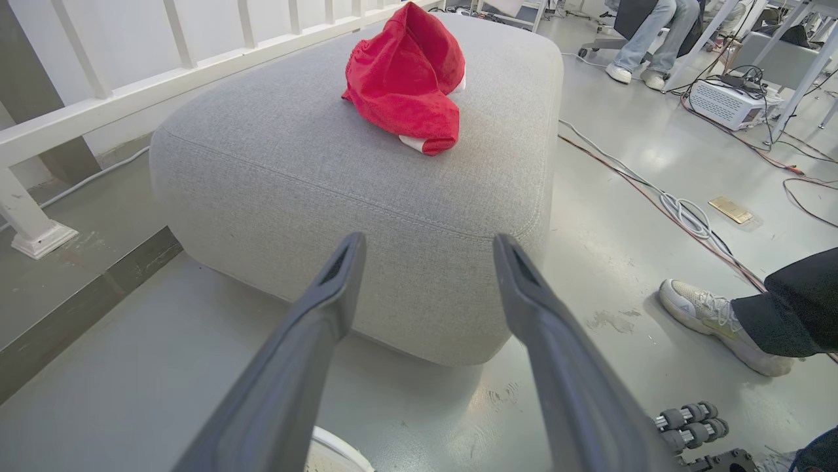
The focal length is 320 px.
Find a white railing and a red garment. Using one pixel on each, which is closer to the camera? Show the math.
White railing: pixel (98, 105), depth ≈ 52.8 cm
Red garment: pixel (406, 86), depth ≈ 37.1 cm
Depths: 37.1 < 52.8
Closer: red garment
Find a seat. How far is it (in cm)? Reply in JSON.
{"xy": [295, 170], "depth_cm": 35.9}
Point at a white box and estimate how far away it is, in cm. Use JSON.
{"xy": [726, 101], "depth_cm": 170.8}
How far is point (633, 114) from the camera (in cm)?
166.3
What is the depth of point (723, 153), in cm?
147.7
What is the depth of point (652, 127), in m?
1.563
